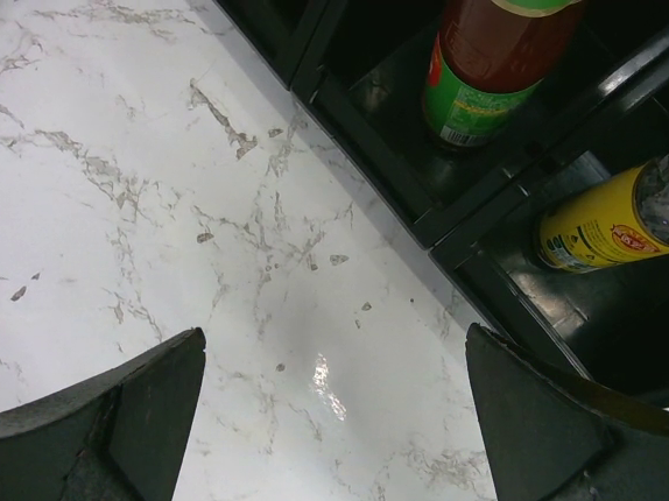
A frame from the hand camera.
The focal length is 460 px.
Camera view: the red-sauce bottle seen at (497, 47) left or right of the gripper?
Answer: right
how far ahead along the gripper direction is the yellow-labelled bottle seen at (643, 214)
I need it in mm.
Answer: 41
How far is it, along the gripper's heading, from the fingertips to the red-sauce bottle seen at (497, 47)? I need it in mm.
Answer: 95
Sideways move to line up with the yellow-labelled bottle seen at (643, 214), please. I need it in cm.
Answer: 11.2 to the right
